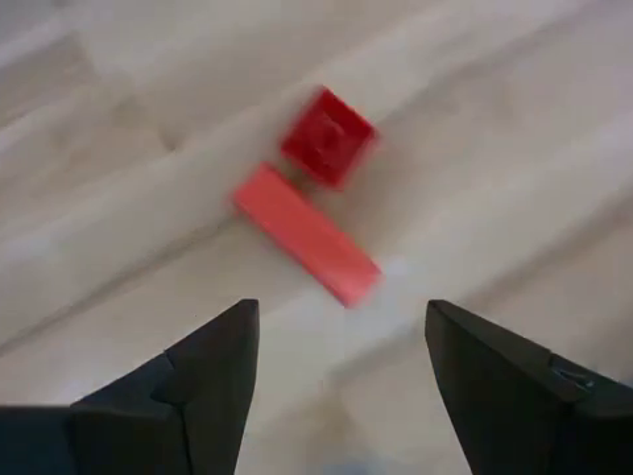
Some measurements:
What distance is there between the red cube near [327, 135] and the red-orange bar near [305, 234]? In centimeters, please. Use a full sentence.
distance from the red cube near [327, 135] to the red-orange bar near [305, 234] is roughly 4.4 centimeters
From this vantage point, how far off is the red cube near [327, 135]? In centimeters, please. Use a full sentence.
The distance from the camera to the red cube near [327, 135] is 17.9 centimeters.
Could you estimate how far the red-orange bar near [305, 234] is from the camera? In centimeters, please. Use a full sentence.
The red-orange bar near [305, 234] sits 19.1 centimeters from the camera.
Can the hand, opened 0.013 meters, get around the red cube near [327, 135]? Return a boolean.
false
